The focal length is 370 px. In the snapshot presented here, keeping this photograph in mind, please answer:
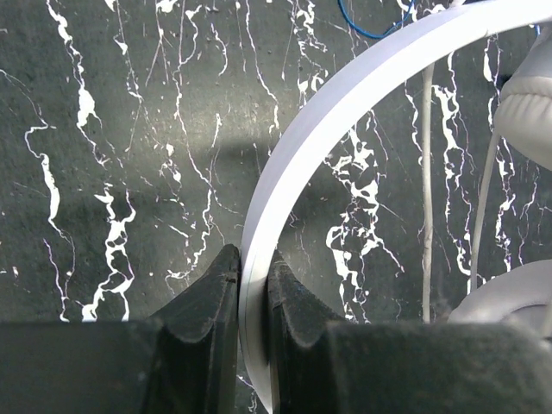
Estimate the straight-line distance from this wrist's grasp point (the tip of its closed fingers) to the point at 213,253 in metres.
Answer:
0.170

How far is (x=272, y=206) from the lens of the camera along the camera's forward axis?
102 millimetres

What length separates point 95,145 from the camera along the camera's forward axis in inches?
10.88

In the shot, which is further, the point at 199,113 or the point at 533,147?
the point at 199,113

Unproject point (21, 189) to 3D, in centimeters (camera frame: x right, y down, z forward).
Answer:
(-18.7, -1.3, 26.4)

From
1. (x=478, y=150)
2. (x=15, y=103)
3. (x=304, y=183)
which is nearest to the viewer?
(x=304, y=183)

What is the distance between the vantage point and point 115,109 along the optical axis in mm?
278

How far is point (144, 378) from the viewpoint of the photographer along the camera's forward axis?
0.031m

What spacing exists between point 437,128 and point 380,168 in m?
0.072

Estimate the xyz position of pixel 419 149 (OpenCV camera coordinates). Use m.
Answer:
(0.136, -0.055, 0.361)

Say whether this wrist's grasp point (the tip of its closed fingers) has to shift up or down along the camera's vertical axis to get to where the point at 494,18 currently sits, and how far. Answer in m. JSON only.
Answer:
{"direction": "up", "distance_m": 0.062}

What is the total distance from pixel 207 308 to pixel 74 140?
24.3cm

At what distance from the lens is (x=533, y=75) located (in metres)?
0.109

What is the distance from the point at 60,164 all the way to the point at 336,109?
0.819 feet

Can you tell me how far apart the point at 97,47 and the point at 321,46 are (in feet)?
0.592

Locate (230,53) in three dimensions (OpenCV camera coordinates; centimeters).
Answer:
(-3.7, -12.4, 30.0)

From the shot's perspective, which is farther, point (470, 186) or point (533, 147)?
point (470, 186)

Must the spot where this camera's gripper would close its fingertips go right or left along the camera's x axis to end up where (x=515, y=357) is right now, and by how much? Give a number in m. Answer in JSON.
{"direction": "right", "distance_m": 0.030}

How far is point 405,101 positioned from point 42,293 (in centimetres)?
35.0

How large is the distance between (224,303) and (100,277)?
0.237m

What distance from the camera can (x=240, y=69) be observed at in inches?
11.96

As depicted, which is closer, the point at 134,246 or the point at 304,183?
the point at 304,183

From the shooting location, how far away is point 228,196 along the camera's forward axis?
311mm

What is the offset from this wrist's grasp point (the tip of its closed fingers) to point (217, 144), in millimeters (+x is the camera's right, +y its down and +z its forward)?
(-38, -70, 155)

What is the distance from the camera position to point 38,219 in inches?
10.60

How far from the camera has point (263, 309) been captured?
4.48 inches

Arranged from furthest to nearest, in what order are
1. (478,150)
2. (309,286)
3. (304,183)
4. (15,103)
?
(478,150)
(309,286)
(15,103)
(304,183)
